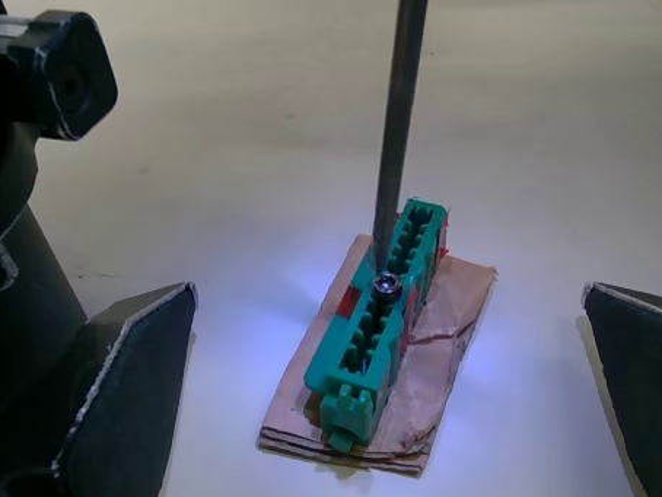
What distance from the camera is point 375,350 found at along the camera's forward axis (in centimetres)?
9.1

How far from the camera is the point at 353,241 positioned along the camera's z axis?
126 millimetres

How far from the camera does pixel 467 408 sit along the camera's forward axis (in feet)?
0.316

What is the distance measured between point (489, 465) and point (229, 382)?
0.046m

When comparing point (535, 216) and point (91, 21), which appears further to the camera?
point (535, 216)

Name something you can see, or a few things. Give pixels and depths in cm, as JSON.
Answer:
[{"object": "small block", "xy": [376, 319], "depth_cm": 9.7}]

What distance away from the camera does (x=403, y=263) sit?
4.13 inches

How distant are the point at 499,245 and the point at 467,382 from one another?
3.6 centimetres

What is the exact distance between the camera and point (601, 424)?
9.2 cm

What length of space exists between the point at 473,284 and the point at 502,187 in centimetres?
3.6

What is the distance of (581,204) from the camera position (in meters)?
0.133

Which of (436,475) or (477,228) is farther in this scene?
(477,228)

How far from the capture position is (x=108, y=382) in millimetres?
67

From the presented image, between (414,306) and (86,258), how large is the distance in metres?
0.071

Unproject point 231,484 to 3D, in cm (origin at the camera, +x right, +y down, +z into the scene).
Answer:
(-1.5, 3.6, 8.8)

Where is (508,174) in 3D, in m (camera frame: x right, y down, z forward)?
(0.044, -0.018, 0.141)

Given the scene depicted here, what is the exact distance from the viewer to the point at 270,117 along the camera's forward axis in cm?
16.4

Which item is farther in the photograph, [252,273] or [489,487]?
[252,273]
